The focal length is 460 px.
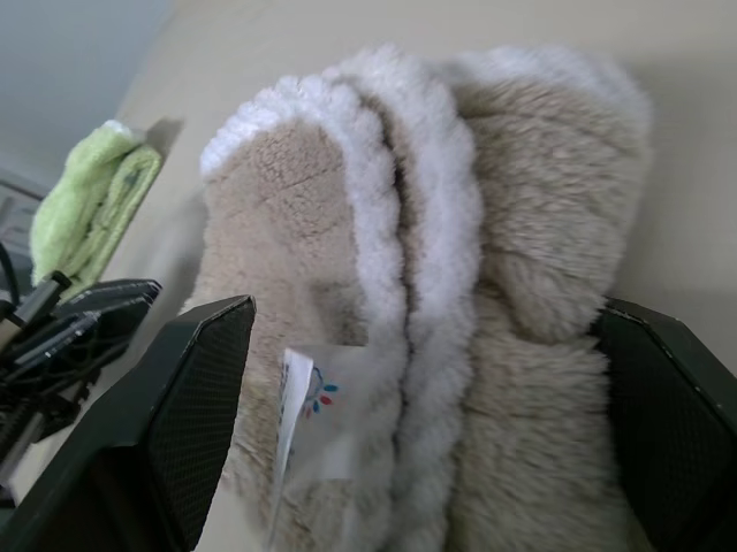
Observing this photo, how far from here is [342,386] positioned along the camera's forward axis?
84 mm

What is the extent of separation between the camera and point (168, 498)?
0.200 ft

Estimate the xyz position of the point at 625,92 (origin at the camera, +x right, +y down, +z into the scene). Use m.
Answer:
(0.048, -0.033, 0.082)

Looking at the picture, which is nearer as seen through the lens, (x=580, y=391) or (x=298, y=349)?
(x=580, y=391)

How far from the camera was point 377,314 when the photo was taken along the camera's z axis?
85 mm

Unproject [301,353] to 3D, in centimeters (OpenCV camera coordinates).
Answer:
(-1.3, 1.7, 9.6)

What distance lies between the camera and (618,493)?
0.240 ft

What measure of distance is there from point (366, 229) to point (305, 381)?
0.03 metres

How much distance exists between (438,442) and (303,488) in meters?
0.03

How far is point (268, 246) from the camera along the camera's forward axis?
116 mm

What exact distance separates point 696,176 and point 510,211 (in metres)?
0.03

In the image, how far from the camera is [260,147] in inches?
4.24

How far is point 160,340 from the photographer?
72mm

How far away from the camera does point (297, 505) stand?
0.08 meters

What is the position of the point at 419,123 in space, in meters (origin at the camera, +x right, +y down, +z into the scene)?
(0.009, -0.026, 0.078)

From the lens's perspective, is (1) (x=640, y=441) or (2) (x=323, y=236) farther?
(2) (x=323, y=236)

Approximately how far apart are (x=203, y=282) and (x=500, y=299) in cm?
9.6

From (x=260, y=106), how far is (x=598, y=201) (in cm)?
8.1

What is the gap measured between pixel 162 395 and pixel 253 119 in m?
0.08

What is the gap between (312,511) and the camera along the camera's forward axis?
0.08 m
